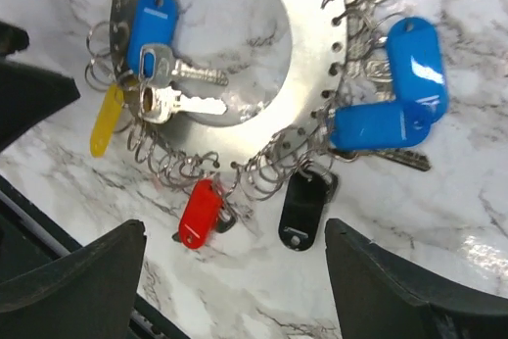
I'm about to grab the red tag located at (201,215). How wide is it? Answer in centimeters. Width-wise, the red tag located at (201,215) comes in at 2.2 centimeters.
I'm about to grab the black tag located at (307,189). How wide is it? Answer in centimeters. Width-wise, the black tag located at (307,189) comes in at 2.1 centimeters.
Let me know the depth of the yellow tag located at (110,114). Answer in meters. From the lens, the yellow tag located at (110,114) is about 0.232 meters away.
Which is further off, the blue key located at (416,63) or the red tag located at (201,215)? In this photo, of the blue key located at (416,63) and the red tag located at (201,215), the more distant one is the red tag.
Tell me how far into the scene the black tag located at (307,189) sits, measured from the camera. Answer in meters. Seen from the camera, the black tag located at (307,189) lies at a depth of 0.207 meters.
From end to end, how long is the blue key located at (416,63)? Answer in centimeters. A ruler laid along the blue key located at (416,63) would read about 3.8 centimeters.
